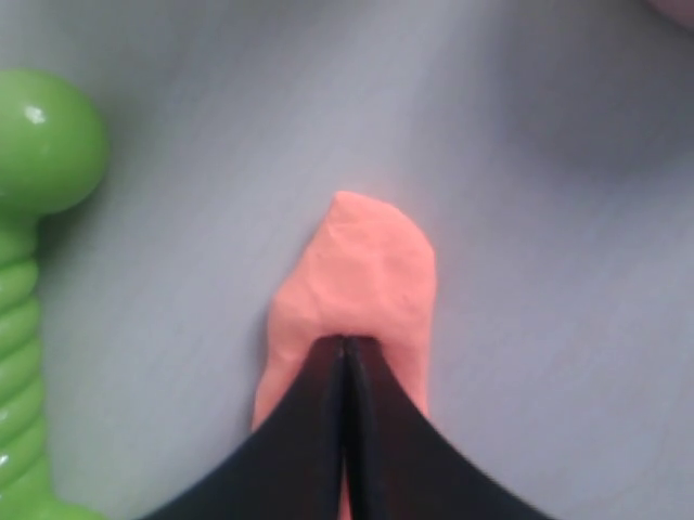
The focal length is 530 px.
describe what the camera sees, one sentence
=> A soft-looking salmon-pink piece lies on a plain grey surface with the dark gripper tip over it, a shiny green twisted toy with a rounded end on the left, and a bit of something pink in the top right corner.
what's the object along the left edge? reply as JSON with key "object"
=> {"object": "shiny green twisted toy with a rounded knob end, like a bone toy"}
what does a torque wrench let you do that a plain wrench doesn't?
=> It lets you tighten a bolt to a set torque.
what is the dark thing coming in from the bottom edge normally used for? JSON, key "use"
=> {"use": "gripping and picking up objects"}
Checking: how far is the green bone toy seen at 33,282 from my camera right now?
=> Somewhere near 11.7 cm.
